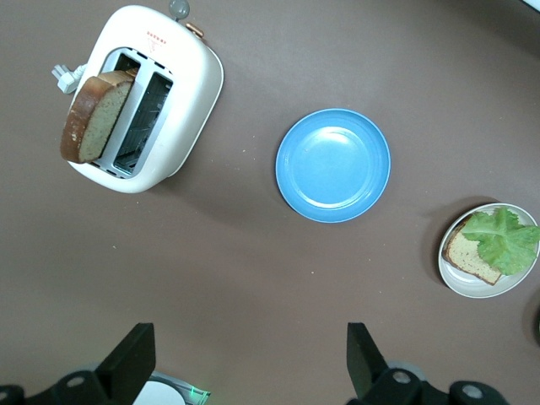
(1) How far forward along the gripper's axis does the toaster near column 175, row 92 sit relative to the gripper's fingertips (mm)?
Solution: 241 mm
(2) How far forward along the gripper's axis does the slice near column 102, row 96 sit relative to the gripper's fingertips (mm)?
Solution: 177 mm
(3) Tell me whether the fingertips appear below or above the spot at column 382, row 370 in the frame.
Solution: Above
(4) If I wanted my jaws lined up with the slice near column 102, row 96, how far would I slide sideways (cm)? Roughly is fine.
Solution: Left: 16 cm
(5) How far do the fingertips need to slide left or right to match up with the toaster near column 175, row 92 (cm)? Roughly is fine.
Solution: Left: 11 cm
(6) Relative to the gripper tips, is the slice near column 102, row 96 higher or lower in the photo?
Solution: Higher
